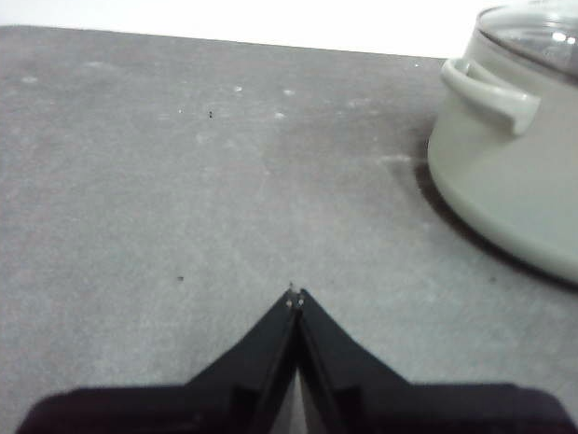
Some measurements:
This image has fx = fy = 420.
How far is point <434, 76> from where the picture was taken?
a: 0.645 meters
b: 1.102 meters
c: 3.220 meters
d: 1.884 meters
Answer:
a
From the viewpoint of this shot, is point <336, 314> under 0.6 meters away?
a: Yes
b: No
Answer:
a
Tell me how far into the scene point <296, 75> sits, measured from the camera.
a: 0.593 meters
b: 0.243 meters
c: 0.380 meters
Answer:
a
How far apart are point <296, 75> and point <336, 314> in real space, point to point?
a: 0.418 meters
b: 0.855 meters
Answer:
a
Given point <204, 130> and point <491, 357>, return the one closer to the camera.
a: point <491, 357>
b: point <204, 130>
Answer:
a
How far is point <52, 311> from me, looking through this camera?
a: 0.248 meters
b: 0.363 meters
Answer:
a
